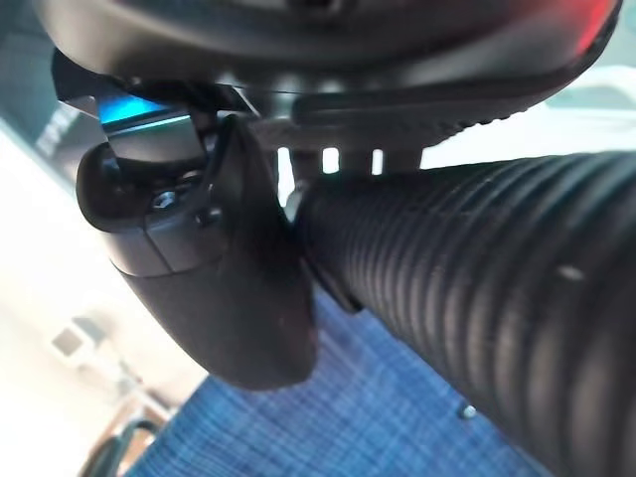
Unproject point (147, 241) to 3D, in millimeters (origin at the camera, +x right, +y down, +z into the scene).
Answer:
(-33, -1, 57)

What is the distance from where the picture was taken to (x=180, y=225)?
0.057 metres

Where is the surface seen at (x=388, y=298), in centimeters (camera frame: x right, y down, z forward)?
(1.5, 1.1, 6.5)

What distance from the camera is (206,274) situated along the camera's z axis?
0.210 ft

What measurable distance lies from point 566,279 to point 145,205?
7.2cm

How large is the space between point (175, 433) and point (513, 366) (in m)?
0.129

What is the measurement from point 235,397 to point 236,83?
11.0 cm

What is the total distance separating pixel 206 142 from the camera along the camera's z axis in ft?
0.203

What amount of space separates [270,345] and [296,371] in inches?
0.59

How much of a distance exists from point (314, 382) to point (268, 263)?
8.5 centimetres

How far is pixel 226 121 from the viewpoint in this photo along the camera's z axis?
6.4 cm

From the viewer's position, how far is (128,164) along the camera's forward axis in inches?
2.46

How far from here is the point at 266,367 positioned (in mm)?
83

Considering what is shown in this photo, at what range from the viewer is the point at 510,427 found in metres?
0.048

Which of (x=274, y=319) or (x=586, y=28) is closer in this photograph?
(x=586, y=28)

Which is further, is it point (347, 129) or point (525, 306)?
point (347, 129)

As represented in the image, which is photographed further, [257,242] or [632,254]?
[257,242]

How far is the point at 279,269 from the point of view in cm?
7.7

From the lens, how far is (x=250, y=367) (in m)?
0.081

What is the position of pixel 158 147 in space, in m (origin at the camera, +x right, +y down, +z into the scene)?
(-0.032, -0.020, 0.060)

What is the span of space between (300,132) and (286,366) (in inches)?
2.51
